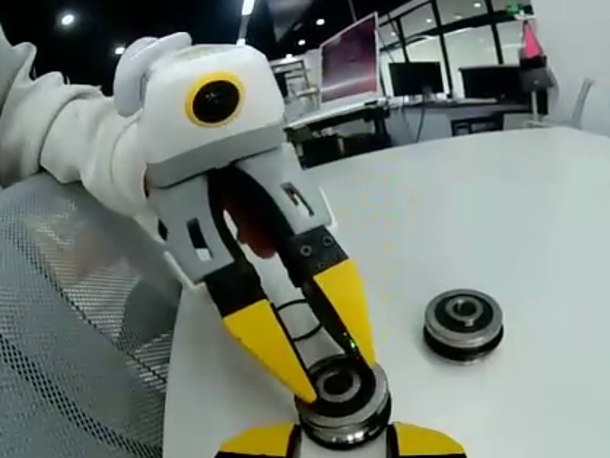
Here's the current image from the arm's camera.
Tell me how far into the scene the surface at (504,394) sits, measured from the camera. [cm] Number only. -> 10.3
Distance between the surface at (485,37) and the surface at (407,57) please
[cm] Number only. -> 144.3
Distance of the surface at (438,190) from the lens? [cm] Number only. -> 36.0
need distance the surface at (550,149) to the surface at (504,394)
[cm] Number only. -> 61.5
how much farther is the surface at (407,57) compared to the surface at (445,107)
[cm] Number only. -> 195.6
